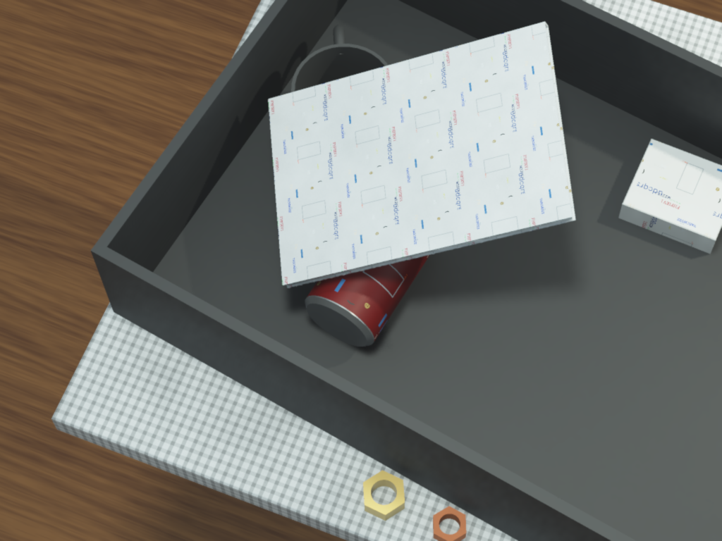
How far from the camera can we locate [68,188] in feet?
7.674

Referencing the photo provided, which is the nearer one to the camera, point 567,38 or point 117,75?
point 567,38

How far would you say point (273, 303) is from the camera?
1432 millimetres

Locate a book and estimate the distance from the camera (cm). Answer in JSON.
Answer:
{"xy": [419, 157], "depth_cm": 134.8}

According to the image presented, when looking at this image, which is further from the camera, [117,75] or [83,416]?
[117,75]

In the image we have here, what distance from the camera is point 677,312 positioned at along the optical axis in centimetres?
142.3

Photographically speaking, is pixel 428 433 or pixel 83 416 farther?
pixel 83 416

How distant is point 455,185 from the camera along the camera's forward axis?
52.29 inches

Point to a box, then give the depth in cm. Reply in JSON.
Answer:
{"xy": [676, 196], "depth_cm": 143.8}

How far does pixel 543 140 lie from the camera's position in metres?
1.308

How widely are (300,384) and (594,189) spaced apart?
335mm

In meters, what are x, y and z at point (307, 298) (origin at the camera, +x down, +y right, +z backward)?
(0.023, -0.044, -1.383)

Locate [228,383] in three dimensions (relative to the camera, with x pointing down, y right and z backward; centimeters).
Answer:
(9.4, -11.0, -140.6)

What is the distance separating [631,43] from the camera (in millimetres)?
1413

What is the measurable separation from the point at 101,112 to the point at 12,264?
259 millimetres

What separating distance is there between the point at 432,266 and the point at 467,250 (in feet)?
0.111

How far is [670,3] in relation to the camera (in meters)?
2.450

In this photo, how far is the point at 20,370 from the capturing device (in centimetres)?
222.6

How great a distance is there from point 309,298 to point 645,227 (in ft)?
0.988
